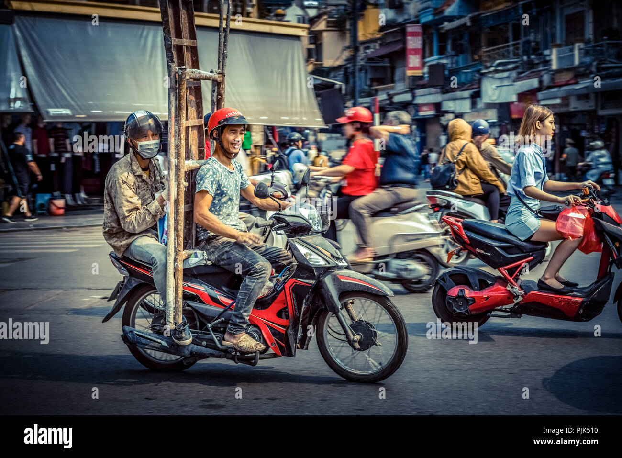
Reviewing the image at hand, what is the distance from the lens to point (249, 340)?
14.5 ft

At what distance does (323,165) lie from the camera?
16812mm

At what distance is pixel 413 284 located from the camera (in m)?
7.53

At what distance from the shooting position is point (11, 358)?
530 centimetres

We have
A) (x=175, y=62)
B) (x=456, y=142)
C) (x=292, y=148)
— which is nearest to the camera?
(x=175, y=62)

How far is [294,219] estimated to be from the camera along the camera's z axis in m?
4.43

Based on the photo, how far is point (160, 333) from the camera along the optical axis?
470cm

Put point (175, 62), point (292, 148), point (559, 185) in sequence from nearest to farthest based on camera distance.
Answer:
point (175, 62)
point (559, 185)
point (292, 148)

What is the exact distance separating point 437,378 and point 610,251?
1.75m

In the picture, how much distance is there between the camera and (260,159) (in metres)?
16.9

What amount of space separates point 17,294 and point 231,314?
4.26 meters

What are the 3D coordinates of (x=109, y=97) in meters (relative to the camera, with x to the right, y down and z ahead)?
(-4.99, -3.25, 17.78)

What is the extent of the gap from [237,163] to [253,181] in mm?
777

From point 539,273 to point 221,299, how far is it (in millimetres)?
5101

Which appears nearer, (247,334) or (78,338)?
(247,334)

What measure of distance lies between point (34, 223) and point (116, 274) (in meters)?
6.61

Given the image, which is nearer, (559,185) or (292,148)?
(559,185)

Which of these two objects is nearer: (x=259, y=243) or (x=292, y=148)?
(x=259, y=243)

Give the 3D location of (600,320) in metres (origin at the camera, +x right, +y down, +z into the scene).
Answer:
(2.45, 0.78, 6.09)

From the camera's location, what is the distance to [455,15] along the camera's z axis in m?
35.7

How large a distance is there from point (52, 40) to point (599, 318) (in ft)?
50.1

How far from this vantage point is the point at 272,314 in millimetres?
4488

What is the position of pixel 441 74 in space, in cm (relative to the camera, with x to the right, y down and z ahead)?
(656, -772, 3603)
